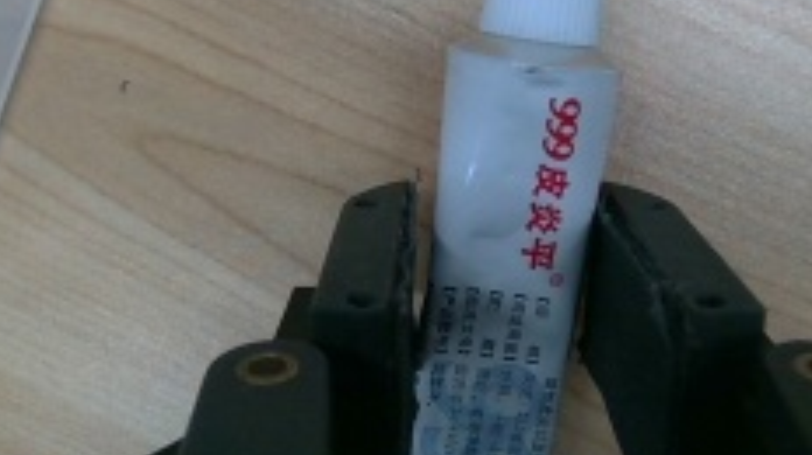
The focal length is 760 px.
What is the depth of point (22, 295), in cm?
12.2
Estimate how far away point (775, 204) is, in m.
0.110
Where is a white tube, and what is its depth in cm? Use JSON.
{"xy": [523, 211], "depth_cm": 8.1}
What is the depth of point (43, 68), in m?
0.114
